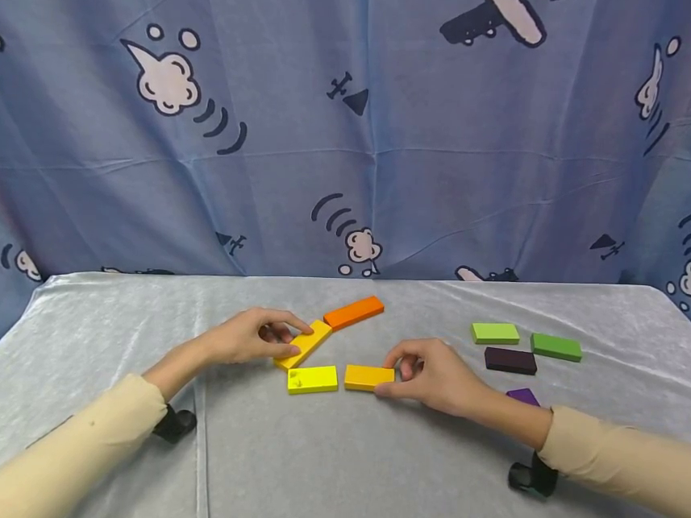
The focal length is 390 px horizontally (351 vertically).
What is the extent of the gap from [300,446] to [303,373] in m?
0.090

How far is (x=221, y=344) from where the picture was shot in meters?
0.443

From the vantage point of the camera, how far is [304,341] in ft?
1.739

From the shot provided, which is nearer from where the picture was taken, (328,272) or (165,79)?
(165,79)

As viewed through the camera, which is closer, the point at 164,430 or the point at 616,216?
the point at 164,430

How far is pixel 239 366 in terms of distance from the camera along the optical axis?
509mm

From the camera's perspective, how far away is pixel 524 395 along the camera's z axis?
47.0cm

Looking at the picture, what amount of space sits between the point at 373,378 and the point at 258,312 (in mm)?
170

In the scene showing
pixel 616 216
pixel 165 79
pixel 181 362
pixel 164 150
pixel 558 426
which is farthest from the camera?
pixel 616 216

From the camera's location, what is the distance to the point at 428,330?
0.562 metres

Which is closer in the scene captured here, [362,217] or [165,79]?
[165,79]

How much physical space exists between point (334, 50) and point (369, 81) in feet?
0.184

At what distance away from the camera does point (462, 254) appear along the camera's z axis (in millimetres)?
620

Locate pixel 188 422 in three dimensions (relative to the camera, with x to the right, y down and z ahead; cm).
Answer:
(-17.1, 19.7, 42.8)

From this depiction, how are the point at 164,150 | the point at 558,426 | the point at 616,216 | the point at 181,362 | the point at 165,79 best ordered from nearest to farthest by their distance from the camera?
the point at 558,426 → the point at 181,362 → the point at 165,79 → the point at 164,150 → the point at 616,216

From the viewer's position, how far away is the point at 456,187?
557 mm

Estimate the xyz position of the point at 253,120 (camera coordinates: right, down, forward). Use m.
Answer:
(-0.119, -0.198, 0.496)

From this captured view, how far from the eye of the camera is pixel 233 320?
0.477 meters

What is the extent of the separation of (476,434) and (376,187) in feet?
1.174

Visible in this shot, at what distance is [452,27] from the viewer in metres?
0.433

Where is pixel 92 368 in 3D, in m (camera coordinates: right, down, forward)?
(-0.330, 0.158, 0.513)

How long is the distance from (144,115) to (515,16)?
45.9 centimetres

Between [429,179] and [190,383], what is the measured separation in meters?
0.439
